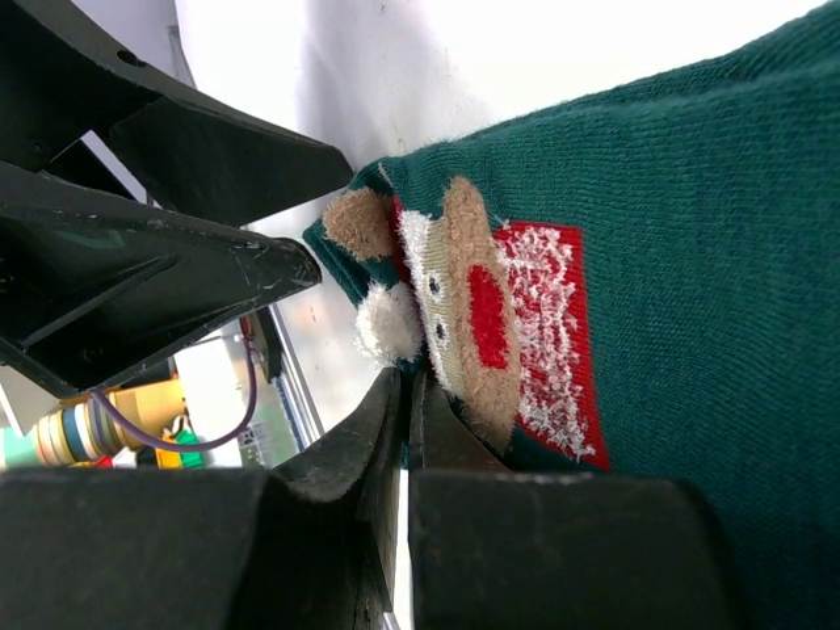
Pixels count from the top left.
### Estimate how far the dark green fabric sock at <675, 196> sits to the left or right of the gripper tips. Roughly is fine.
The off-center distance of the dark green fabric sock at <675, 196> from the gripper centerline is 0.03 meters to the right.

